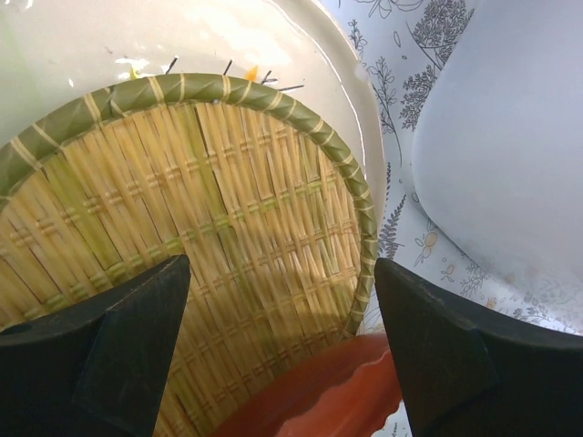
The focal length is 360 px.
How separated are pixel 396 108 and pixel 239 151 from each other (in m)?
0.116

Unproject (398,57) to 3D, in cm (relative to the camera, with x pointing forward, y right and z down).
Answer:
(20.1, 6.5, -9.3)

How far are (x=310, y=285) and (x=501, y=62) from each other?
0.150 metres

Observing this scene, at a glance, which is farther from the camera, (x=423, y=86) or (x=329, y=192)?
(x=423, y=86)

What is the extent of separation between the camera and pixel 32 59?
116mm

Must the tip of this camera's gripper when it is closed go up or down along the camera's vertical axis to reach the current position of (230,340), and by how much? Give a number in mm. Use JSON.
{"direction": "down", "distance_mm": 39}

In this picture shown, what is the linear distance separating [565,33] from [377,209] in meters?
0.115

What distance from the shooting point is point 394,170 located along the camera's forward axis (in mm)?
224

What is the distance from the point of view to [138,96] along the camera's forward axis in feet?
0.369

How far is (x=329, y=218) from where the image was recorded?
0.569 feet

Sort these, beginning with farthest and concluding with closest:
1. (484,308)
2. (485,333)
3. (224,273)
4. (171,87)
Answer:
(224,273) > (171,87) > (484,308) > (485,333)

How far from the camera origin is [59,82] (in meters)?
0.121

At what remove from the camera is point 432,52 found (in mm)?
213

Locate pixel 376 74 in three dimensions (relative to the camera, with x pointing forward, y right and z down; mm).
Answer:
(197, 51, -82)

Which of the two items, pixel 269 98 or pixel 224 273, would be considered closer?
pixel 269 98

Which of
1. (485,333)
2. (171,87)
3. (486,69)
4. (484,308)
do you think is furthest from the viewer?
(486,69)

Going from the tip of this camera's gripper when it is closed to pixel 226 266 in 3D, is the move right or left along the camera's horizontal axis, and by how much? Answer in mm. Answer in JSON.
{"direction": "left", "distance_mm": 25}

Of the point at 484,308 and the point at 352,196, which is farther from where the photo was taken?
the point at 352,196

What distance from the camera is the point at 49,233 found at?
4.62 inches

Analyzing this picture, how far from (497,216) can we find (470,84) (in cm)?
7.4

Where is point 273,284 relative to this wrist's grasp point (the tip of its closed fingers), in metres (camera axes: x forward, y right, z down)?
(0.025, -0.004, 0.013)

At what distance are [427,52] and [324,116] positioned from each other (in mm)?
89

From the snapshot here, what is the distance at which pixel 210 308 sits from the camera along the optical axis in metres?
0.164

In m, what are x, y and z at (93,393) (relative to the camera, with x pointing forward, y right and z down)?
(0.076, -0.041, 0.037)

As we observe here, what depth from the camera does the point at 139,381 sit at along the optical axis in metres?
0.100

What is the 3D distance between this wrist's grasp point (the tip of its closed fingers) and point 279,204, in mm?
28
